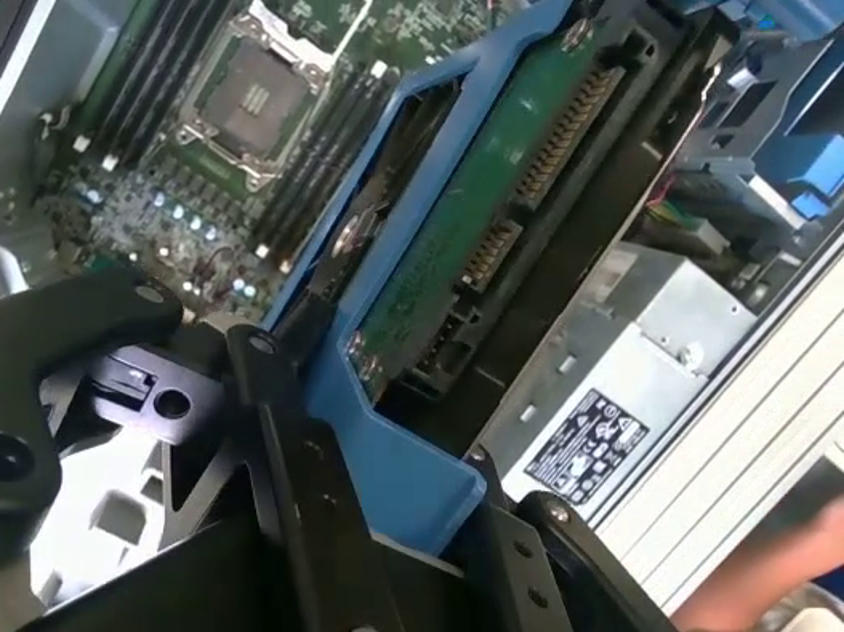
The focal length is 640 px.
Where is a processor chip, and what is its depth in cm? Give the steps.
Pixel: (260, 92)
Edge pixels: (223, 144), (282, 61)
Apparent span = sqrt((282 - 223)^2 + (144 - 61)^2) = 102 px
Real span ≈ 6.9 cm
Depth = focal length * real span / apparent span = 640 * 6.9 / 102 = 43.3 cm
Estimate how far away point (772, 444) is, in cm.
61.5
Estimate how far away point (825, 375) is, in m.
0.601
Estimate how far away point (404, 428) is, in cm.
12.6
